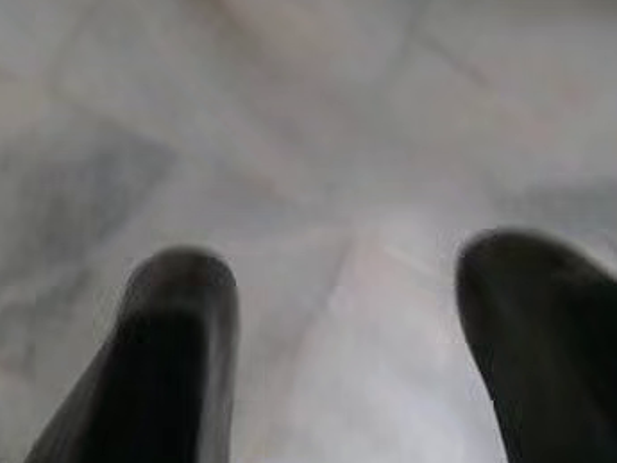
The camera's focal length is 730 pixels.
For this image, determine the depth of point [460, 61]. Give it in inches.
27.9 inches
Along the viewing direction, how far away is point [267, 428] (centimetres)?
65.3 centimetres
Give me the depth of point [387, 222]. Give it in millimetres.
682 millimetres
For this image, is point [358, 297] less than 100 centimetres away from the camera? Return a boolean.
True
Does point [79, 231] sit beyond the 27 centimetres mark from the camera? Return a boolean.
True
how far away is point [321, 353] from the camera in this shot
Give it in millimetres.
664 millimetres
